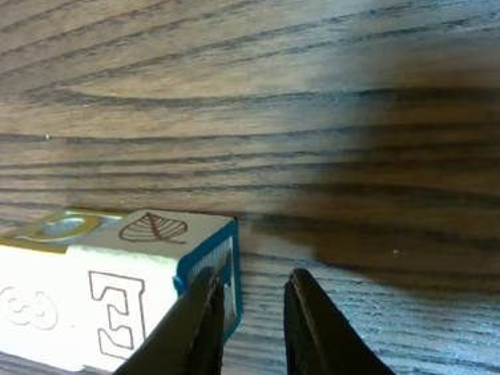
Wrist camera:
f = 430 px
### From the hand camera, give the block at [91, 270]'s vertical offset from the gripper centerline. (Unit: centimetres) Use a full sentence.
In the gripper's frame, the block at [91, 270] sits relative to its pointing line, up or down, at 0.3 cm up.

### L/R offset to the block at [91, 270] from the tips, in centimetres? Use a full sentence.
The left-right offset of the block at [91, 270] with respect to the end effector is 3.6 cm left.

